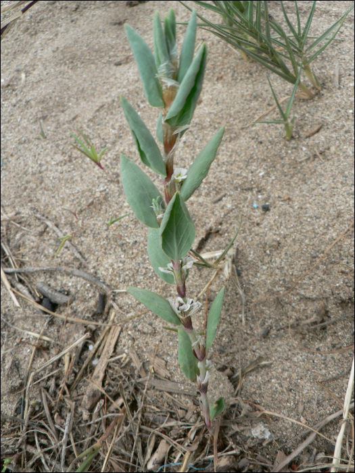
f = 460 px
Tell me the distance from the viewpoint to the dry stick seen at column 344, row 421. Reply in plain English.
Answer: Looks like 23.5 cm.
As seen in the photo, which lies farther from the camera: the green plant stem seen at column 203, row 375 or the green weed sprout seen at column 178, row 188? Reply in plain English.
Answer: That would be the green plant stem.
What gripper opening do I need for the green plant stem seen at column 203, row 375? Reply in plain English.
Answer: Best guess: 0.4 cm.
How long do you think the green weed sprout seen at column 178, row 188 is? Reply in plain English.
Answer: Around 16.1 cm long.
